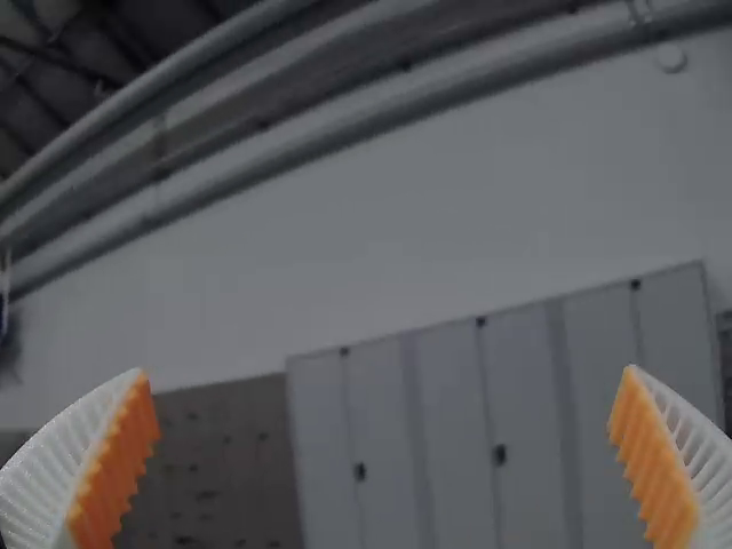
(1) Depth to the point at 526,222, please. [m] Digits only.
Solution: 4.18
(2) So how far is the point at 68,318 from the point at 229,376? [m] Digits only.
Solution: 2.73
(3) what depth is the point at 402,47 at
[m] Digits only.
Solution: 4.76
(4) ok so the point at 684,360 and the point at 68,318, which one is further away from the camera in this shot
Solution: point at 68,318
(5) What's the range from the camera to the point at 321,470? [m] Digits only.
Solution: 4.28
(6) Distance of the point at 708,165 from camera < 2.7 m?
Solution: No.
